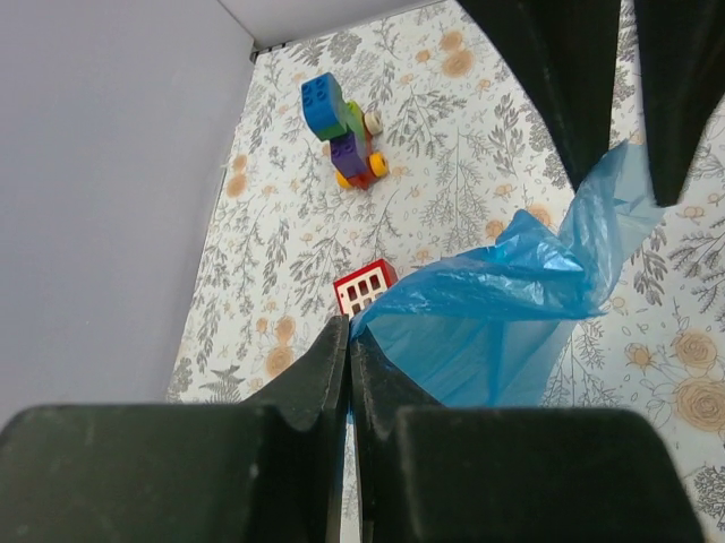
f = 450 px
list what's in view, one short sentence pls A black gripper, a blue plastic bag or sheet, a colourful toy brick vehicle and a red and white block sit over a floral-patterned surface next to a plain grey area.
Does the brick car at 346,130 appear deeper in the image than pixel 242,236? No
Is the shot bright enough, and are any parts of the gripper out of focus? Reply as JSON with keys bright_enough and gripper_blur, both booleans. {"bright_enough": true, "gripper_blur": true}
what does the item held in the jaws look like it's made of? thin, crinkly plastic film
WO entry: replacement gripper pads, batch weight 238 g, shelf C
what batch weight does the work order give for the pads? 238 g
